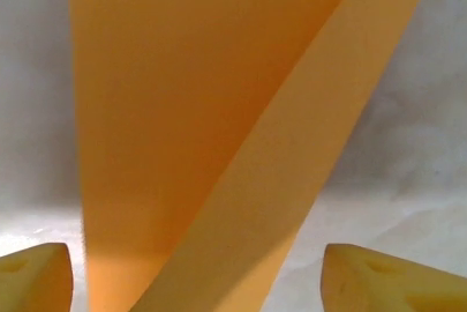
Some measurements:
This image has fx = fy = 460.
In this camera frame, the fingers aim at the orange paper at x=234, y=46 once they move up.
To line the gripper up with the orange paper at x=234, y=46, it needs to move 8 millimetres right.
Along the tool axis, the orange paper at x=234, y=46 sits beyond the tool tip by 21 millimetres.
